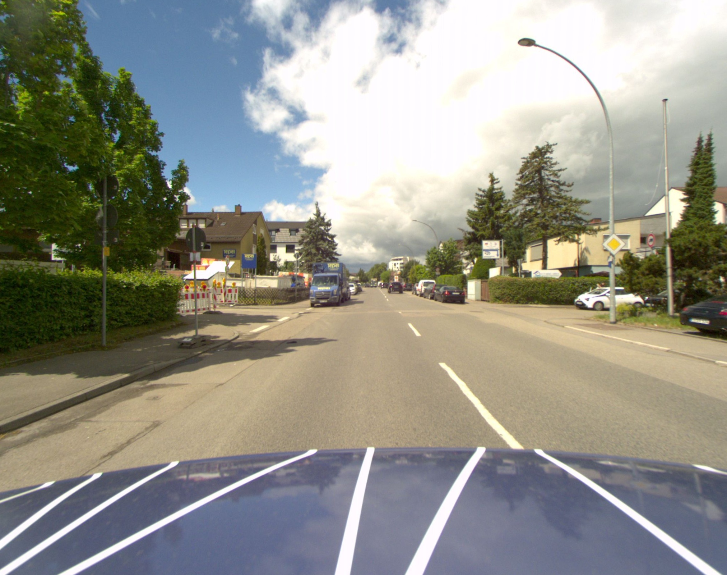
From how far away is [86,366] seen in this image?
21.7 feet

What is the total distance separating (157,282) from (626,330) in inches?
599

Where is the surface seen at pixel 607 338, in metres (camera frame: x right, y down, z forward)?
(7.10, 1.49, 9.34)

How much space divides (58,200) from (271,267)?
39089mm

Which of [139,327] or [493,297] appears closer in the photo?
[139,327]

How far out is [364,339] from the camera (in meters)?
9.58

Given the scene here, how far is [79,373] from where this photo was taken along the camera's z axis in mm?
6110

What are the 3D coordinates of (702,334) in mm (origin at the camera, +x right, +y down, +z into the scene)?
(9828, 1363, 9229)

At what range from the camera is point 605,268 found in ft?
88.9

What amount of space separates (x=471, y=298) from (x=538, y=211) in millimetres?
8322

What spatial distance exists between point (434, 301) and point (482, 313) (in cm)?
947

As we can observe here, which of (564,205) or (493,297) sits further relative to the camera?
(564,205)

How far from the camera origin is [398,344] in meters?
8.68

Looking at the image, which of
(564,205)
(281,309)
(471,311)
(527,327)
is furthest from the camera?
(564,205)

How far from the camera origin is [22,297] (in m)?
6.25

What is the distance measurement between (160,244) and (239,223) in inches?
1205

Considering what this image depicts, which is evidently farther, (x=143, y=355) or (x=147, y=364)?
(x=143, y=355)

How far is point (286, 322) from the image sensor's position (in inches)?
565

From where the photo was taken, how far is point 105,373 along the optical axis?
603cm

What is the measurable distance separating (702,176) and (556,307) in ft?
45.9

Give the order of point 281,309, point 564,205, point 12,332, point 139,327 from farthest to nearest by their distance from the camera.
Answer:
1. point 564,205
2. point 281,309
3. point 139,327
4. point 12,332

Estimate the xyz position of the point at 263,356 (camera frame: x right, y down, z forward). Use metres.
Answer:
(-2.33, 1.61, 7.71)

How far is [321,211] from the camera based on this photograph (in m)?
46.1
